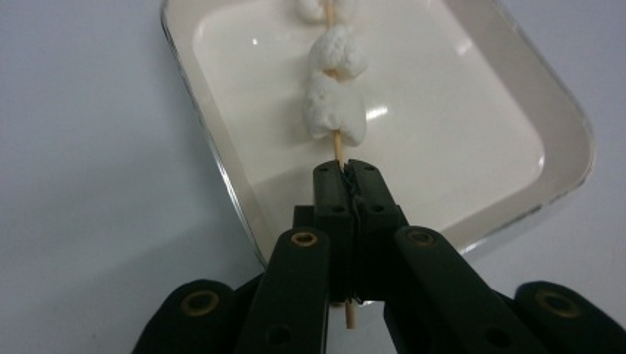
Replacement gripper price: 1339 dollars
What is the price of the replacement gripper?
1339 dollars
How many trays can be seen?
There is one tray.
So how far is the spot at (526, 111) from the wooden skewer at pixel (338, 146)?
About 105 millimetres, straight-line.
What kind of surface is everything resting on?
A plain, pale surface
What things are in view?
Tray, wooden skewer, white lumps, black gripper
